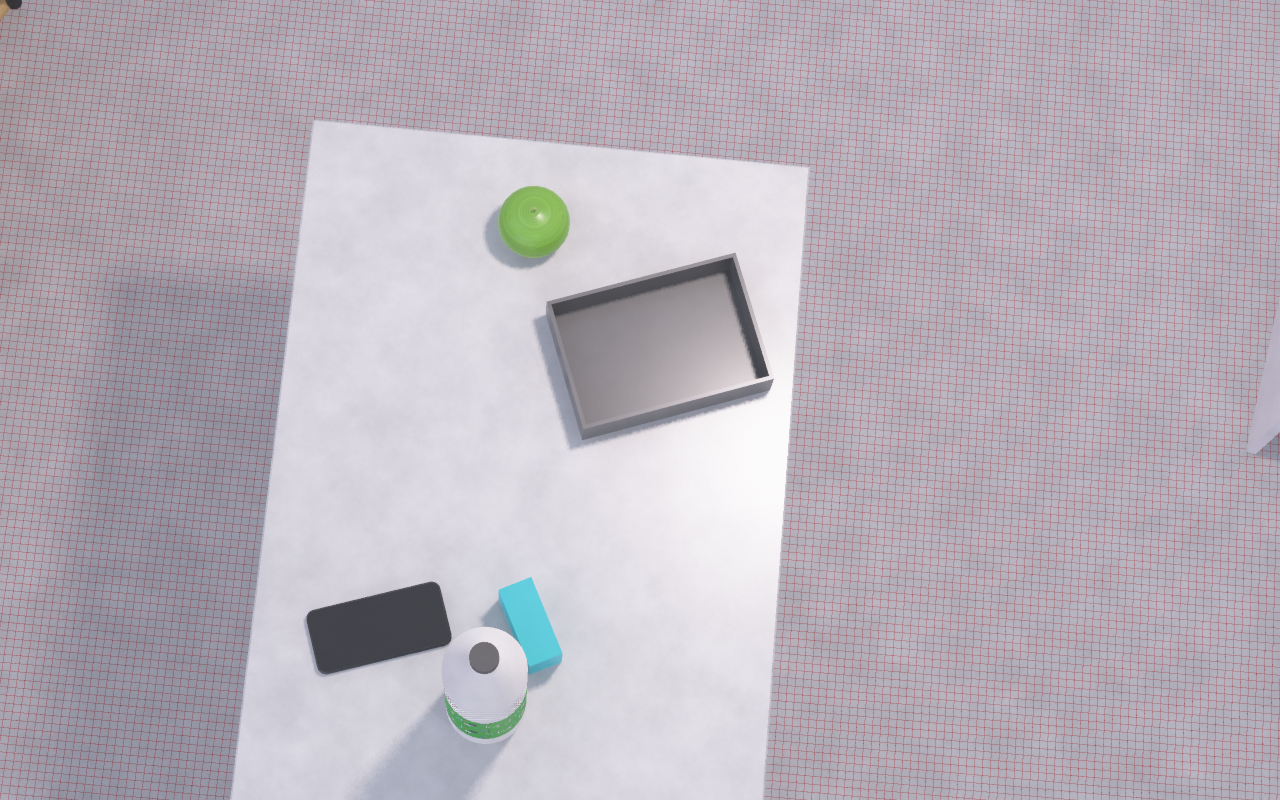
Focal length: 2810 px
Q1. Camera distance of the bottle at (485, 684) (meters)? Roughly is fine.
A1. 2.8

Q2. How far is the bottle at (485, 684) from the phone at (378, 627) (meters)? Roughly is fine.
A2. 0.3

Q3. The surface at (908, 3) and the bin at (659, 346): which of them is farther from the lens?
A3. surface at (908, 3)

Q4. Is the block at (530, 624) nearer the camera than the surface at (854, 484) is?
A4. Yep

